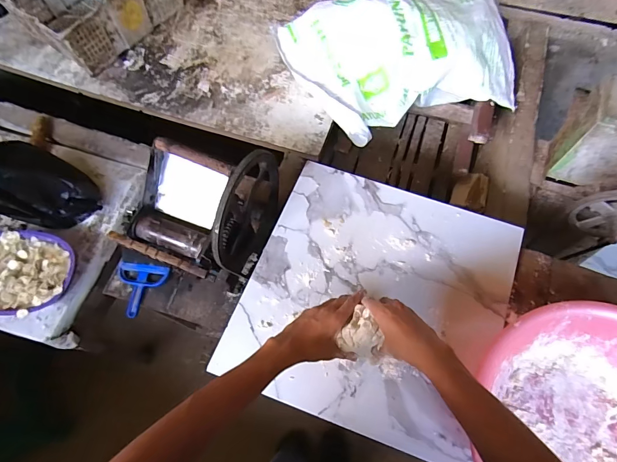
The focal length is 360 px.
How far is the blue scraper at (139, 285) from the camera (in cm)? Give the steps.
Endpoints: (132, 261), (132, 319)
Actual span ≈ 15.0 cm
Span in the image = 319 − 261 = 58 px
Depth = focal length × actual span / span in the image = 360 × 15.0 / 58 = 93.1 cm
